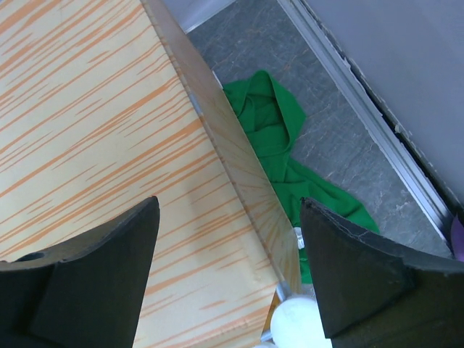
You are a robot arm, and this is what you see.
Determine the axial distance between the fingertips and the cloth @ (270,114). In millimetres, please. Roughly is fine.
306
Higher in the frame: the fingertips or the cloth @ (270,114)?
the cloth @ (270,114)
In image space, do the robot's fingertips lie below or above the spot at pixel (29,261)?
above
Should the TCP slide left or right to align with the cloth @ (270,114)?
right
